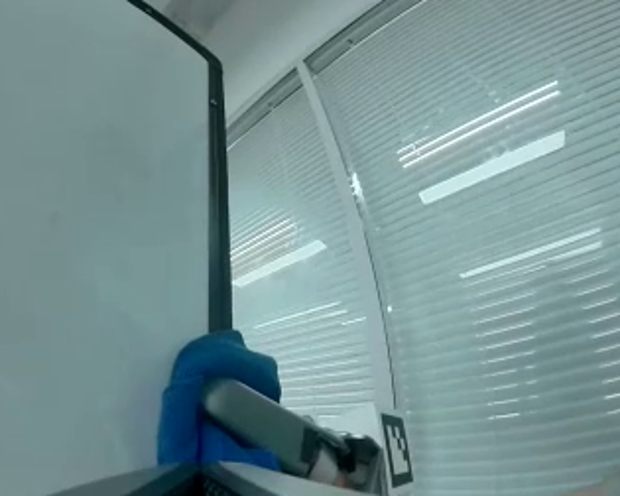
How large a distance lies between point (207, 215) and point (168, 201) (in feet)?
0.101

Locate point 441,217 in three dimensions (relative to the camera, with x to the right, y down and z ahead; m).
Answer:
(0.248, -0.061, 0.592)

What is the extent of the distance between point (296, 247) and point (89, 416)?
0.663 meters

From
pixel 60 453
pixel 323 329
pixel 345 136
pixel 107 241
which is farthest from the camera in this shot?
pixel 345 136

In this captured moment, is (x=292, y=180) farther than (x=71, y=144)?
Yes

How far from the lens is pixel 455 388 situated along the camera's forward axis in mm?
467

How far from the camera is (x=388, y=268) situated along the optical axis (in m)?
0.604

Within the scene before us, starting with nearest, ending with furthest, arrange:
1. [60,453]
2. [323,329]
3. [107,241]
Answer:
1. [60,453]
2. [107,241]
3. [323,329]

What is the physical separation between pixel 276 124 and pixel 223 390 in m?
0.950

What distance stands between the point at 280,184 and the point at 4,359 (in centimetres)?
80.9

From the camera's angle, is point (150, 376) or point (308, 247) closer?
point (150, 376)

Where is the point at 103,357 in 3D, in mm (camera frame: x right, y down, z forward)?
(-96, 51, 111)

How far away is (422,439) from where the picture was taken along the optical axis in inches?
17.76

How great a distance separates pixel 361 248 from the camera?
0.624m

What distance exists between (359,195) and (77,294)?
2.081ft

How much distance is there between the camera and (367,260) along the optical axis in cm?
60.8

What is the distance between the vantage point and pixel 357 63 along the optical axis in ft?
2.757

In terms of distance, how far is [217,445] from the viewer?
105 millimetres

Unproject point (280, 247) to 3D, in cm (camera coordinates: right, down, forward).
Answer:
(-7.3, -0.3, 77.6)

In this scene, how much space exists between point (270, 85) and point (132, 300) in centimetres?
102.4

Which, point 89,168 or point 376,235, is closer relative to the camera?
point 89,168

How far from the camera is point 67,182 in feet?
0.425

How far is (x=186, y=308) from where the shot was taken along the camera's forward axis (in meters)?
0.157
